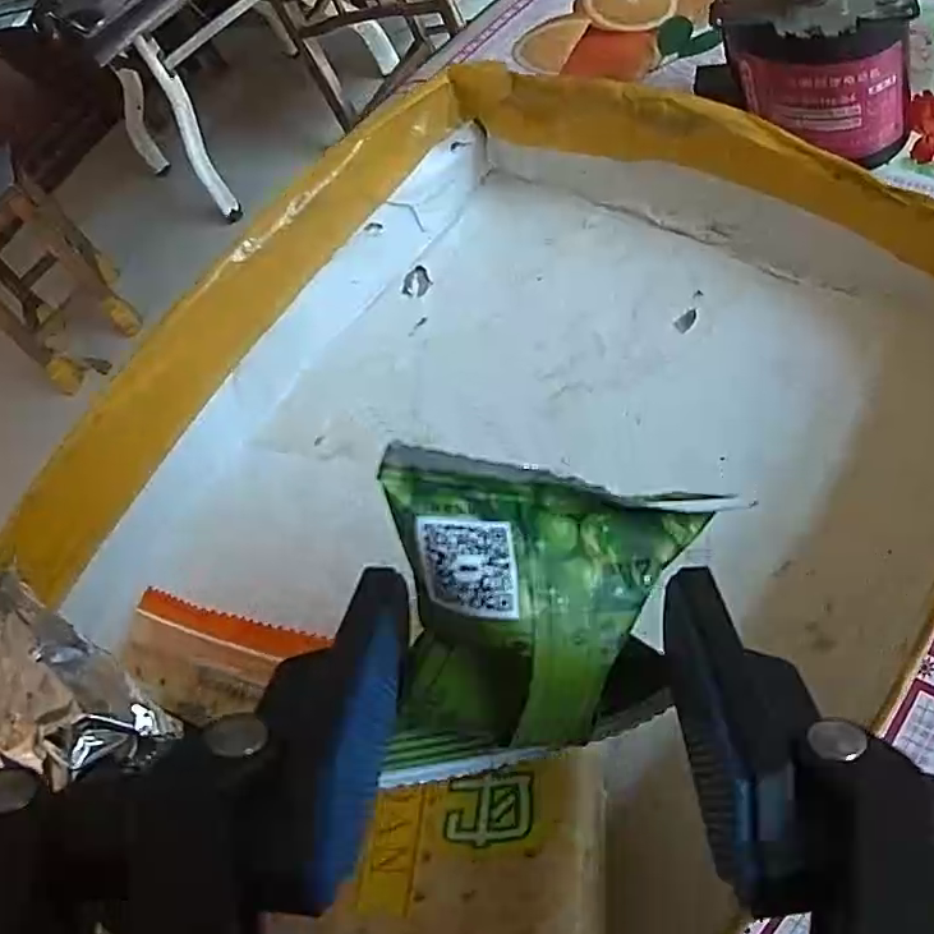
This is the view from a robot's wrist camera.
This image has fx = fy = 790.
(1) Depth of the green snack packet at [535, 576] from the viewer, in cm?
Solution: 11.0 centimeters.
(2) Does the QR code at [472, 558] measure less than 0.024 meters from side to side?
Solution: Yep.
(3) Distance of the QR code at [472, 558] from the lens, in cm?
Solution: 10.9 centimeters.
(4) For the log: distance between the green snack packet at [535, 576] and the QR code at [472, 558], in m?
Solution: 0.009 meters.
